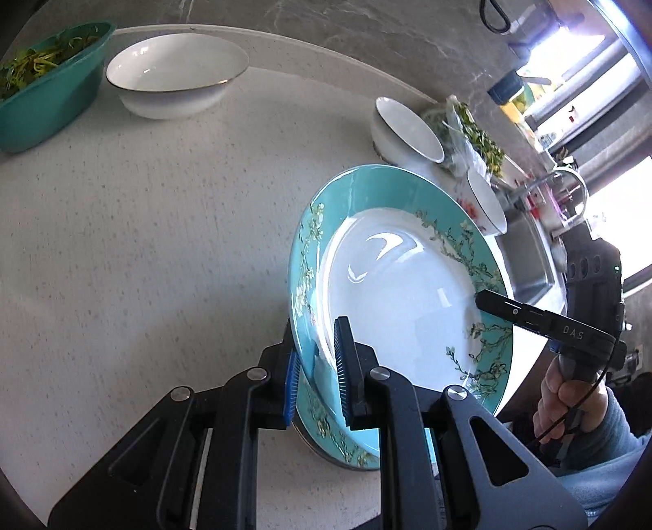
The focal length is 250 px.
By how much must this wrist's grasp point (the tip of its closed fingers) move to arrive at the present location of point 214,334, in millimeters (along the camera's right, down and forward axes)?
(-74, 17, 35)

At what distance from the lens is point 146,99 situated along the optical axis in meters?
0.170

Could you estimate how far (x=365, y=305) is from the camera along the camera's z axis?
0.515ft

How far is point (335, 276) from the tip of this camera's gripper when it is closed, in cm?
3.6

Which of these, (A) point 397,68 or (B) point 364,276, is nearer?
(B) point 364,276

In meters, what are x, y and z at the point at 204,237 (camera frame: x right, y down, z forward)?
(-0.091, -0.020, 0.187)

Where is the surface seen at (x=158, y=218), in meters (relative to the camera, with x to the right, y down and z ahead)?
(-0.129, -0.035, 0.173)

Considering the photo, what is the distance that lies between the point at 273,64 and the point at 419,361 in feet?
1.512

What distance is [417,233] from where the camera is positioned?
18.7 cm

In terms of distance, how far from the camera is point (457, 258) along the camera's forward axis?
0.619 ft

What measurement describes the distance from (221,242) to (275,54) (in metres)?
0.346

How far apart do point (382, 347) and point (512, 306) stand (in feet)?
0.396

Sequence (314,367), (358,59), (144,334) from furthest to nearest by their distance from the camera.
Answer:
(358,59)
(144,334)
(314,367)

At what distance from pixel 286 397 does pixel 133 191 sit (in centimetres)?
20.7

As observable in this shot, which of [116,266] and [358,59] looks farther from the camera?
[358,59]

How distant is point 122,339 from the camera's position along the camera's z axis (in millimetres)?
129

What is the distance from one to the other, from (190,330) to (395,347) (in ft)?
0.462

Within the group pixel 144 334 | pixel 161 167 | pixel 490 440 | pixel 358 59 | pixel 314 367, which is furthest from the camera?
pixel 358 59

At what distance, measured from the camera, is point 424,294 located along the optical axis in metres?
0.174

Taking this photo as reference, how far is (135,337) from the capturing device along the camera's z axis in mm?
134

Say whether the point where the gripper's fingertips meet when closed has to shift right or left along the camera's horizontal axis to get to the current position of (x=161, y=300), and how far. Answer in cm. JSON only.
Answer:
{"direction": "left", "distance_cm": 11.2}

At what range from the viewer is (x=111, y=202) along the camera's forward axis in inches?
6.08

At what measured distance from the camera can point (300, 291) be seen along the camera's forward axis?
110mm

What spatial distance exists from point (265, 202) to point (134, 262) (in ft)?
0.421

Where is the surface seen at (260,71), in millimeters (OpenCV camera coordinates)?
(-92, -304, 311)

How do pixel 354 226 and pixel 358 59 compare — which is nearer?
pixel 354 226

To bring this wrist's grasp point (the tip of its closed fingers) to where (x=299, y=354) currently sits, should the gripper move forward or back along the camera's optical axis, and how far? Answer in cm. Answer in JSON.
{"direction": "back", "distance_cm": 3.8}
